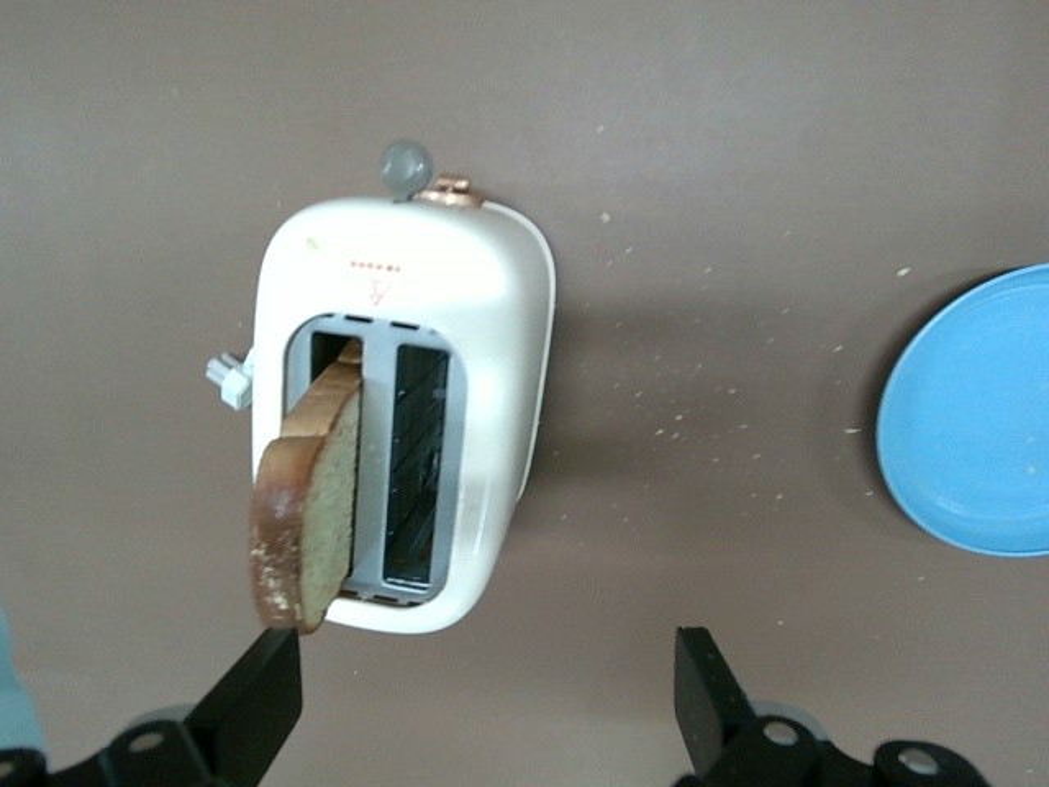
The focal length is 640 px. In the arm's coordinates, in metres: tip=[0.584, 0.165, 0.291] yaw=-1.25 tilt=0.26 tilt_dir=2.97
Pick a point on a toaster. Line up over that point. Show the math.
Toaster: at (417, 410)
Going straight down, the gripper lands at: (566, 356)
Offset right in the picture ≈ -0.070 m
Offset up in the picture ≈ 0.003 m
Picture right, in the arm's axes = (cos(yaw), sin(yaw)) = (cos(-1.25), sin(-1.25)) = (0.315, -0.949)
Picture up, in the arm's axes = (-sin(yaw), cos(yaw)) = (0.949, 0.315)
Move = offset right × picture right + offset up × picture up = -0.070 × (0.315, -0.949) + 0.003 × (0.949, 0.315) = (-0.019, 0.067) m
Goal = tip + move = (0.584, 0.165) + (-0.019, 0.067) = (0.565, 0.232) m
Distance to move = √((-0.019)² + 0.067²) = 0.070 m
Lined up before moving (within 0.02 m)? 0.070 ≥ 0.02, so no
